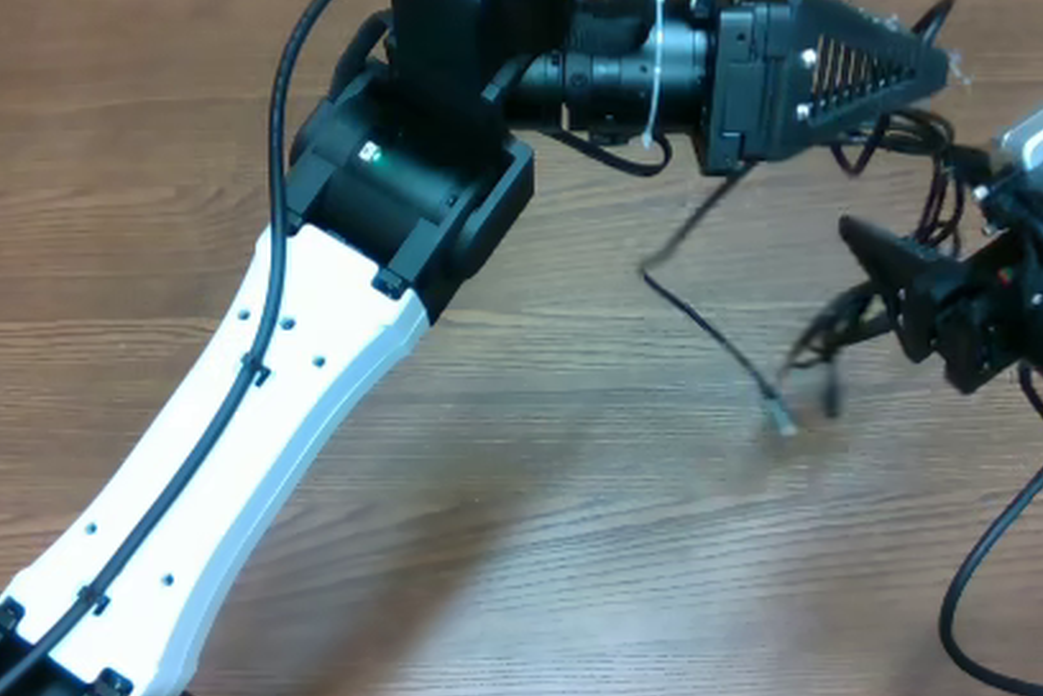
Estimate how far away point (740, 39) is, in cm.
43.0
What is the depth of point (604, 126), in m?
0.48
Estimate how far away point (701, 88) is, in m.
0.46
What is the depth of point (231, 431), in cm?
41.8
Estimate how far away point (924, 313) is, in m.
0.53
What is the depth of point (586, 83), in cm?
46.3
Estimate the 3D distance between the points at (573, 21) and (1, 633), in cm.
30.8
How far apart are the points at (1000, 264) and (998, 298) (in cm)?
1.7
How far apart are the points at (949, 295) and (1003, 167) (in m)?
0.08
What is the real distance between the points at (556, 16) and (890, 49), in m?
0.14
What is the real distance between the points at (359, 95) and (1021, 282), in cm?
30.0
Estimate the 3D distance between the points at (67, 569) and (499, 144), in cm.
22.2
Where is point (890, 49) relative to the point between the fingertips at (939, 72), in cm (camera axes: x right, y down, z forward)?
-2.4, -0.7, -1.2
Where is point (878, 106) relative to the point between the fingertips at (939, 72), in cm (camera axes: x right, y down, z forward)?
-2.6, 1.4, -0.2
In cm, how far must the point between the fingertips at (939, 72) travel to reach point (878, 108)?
3.0
